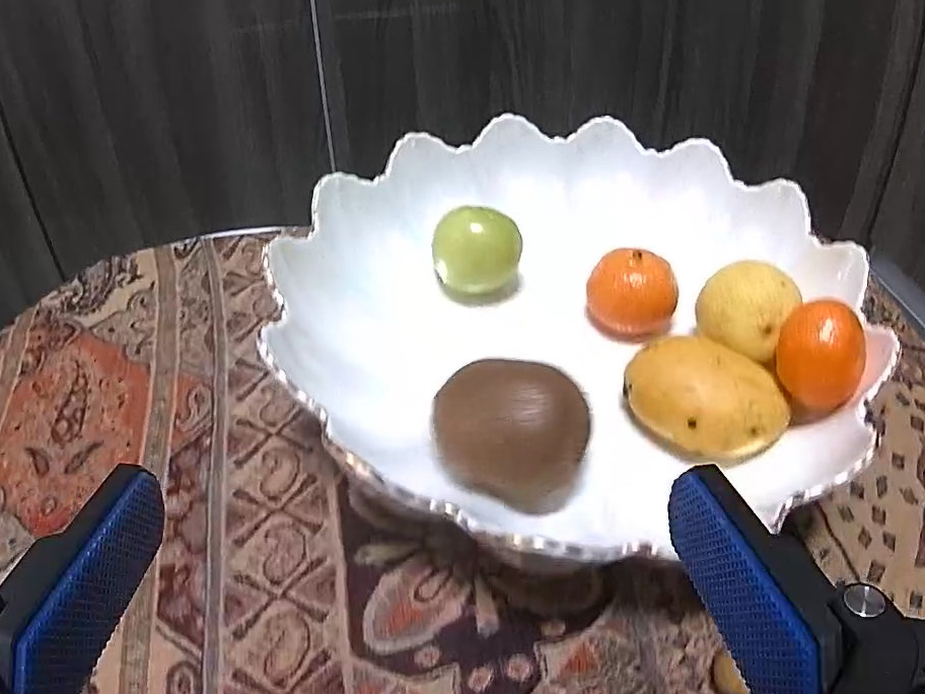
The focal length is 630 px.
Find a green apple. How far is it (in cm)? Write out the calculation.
Position in the image: (477, 251)
Endpoints: (477, 206), (477, 301)
Apparent span = 301 - 206 = 95 px
Actual span: about 4.9 cm
Depth = focal length * actual span / apparent span = 630 * 4.9 / 95 = 32.5 cm
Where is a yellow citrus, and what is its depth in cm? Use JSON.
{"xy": [746, 308], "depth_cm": 24.7}
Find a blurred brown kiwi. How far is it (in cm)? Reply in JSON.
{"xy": [511, 448], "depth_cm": 21.3}
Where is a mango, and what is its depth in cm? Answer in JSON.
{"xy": [708, 397], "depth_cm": 22.9}
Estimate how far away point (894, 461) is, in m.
0.229
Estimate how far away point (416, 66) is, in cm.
69.2
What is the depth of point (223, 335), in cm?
33.2
